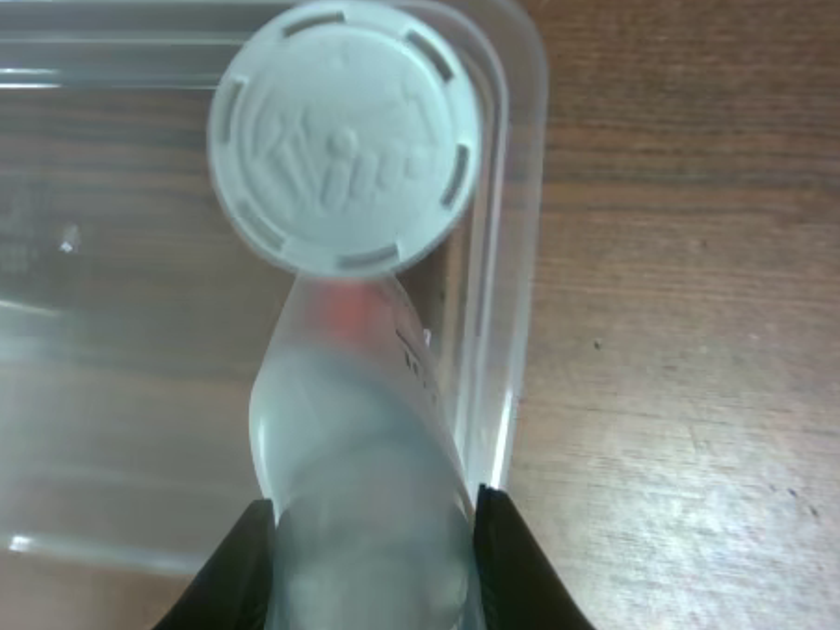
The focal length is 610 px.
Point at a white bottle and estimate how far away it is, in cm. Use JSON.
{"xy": [352, 443], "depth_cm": 9.3}
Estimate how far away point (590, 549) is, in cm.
23.6
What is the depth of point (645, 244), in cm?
20.5
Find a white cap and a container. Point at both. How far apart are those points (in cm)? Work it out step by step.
White cap: pixel (342, 112), depth ≈ 7.3 cm
Container: pixel (21, 298), depth ≈ 24.9 cm
Offset across the image ≈ 13.5 cm
Depth offset = 24.9 - 7.3 = 17.6 cm
Straight-line distance = sqrt(offset across the image^2 + depth offset^2) = sqrt(13.5^2 + 17.6^2) = 22.2 cm
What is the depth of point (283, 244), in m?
0.078
